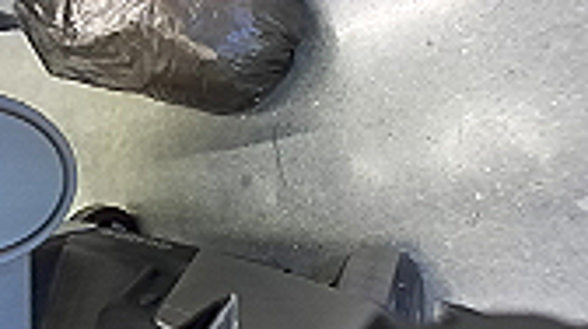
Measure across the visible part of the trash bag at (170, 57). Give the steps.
Physical size ≈ 31.9 cm
Endpoints: (43, 57), (292, 57)
Size in pixels = 292 - 43 = 249 px
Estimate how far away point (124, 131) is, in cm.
72.5
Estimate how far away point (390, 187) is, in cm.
41.1
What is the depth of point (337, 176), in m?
0.447
